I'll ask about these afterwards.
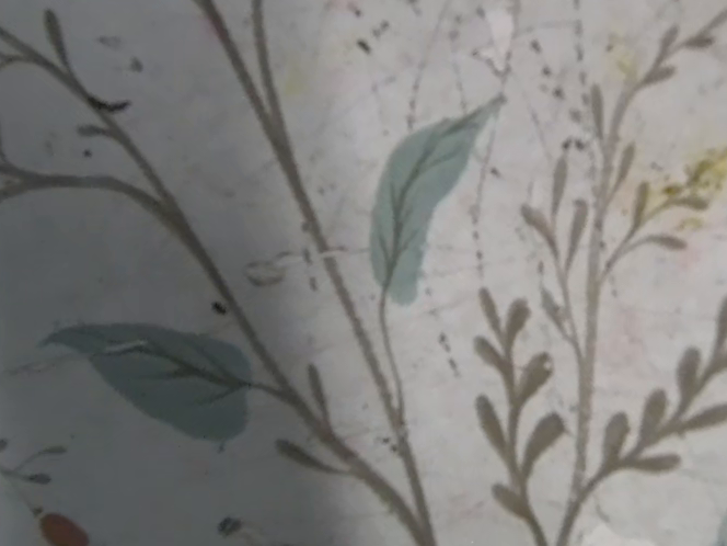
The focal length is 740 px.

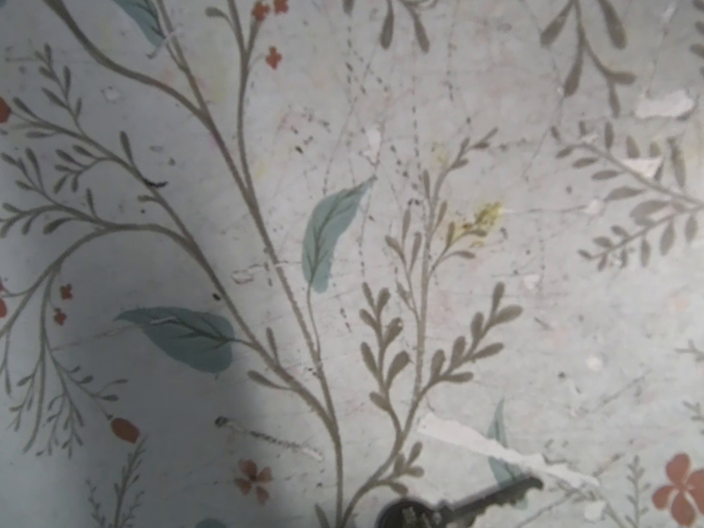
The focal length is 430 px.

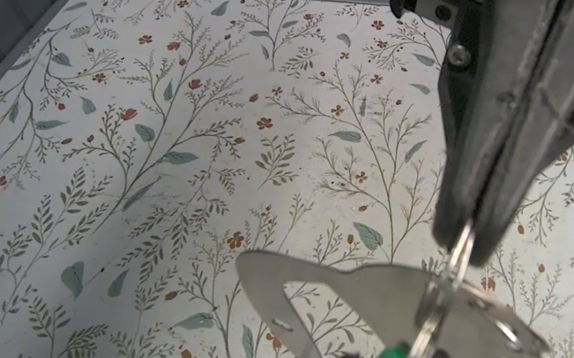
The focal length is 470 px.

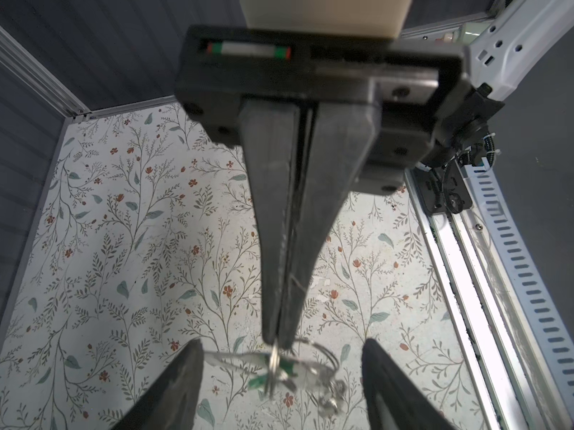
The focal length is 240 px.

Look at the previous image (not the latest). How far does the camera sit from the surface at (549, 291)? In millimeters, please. 375 mm
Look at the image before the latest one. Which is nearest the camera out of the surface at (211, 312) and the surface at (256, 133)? the surface at (211, 312)
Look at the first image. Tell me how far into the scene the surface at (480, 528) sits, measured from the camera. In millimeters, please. 99 mm
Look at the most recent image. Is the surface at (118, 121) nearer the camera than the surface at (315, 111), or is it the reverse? the surface at (315, 111)
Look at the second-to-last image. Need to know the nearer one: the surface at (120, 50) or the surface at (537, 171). the surface at (537, 171)
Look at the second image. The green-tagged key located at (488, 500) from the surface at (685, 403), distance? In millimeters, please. 48 mm
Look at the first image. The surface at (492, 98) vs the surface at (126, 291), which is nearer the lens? the surface at (492, 98)
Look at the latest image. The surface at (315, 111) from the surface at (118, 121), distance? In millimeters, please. 641 mm
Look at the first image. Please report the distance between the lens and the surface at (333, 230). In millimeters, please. 101 mm
